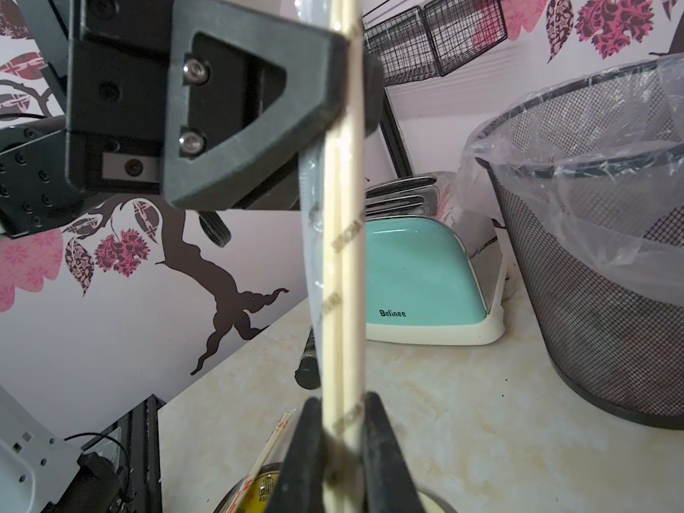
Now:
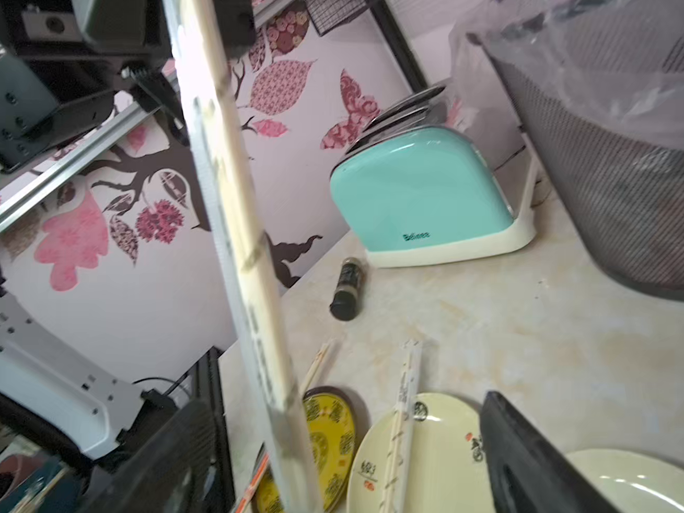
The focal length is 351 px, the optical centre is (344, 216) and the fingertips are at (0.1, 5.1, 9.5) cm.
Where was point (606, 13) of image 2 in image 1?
[604, 182]
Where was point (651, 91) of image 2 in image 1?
[632, 250]
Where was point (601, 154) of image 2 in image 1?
[580, 284]
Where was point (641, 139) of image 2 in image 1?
[618, 283]
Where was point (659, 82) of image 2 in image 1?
[639, 244]
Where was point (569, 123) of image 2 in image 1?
[555, 249]
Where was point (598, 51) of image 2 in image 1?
[593, 208]
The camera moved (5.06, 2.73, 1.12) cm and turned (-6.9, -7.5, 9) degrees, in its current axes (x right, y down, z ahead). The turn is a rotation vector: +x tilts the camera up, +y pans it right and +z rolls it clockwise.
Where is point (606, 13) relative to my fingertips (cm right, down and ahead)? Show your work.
In image 1: (604, 182)
Lens distortion: small
With the camera's turn undone = (604, 182) rotated by (6.9, 7.5, -9) degrees = (679, 81)
Parallax in x = 679 - 606 = 73 px
Pixels from centre = 679 - 344 = 335 px
Depth = (focal length * move right - pixels from centre * move ahead) / parallax = (351 * 5.06 - 335 * 1.12) / 73 = (1776.06 - 375.2) / 73 = 1400.86 / 73 = 19.2 cm
Right of the camera ~ 14.4 cm
Down from the camera ~ -10.4 cm
From the fingertips = (right, down, depth) - fingertips = (14.4, -10.4, 19.2) - (0.1, 5.1, 9.5) = (14.3, -15.5, 9.7) cm
Would the fingertips close on that exact spot? no
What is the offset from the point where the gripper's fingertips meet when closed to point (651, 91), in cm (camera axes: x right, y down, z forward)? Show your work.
In image 1: (632, 250)
Lens distortion: small
With the camera's turn undone = (632, 250) rotated by (6.9, 7.5, -9) degrees = (718, 154)
Parallax in x = 718 - 651 = 67 px
Pixels from centre = 718 - 344 = 374 px
Depth = (focal length * move right - pixels from centre * move ahead) / parallax = (351 * 5.06 - 374 * 1.12) / 67 = (1776.06 - 418.88) / 67 = 1357.18 / 67 = 20.3 cm
Right of the camera ~ 17.8 cm
Down from the camera ~ -6.7 cm
From the fingertips = (right, down, depth) - fingertips = (17.8, -6.7, 20.3) - (0.1, 5.1, 9.5) = (17.7, -11.8, 10.8) cm
Would the fingertips close on that exact spot? no
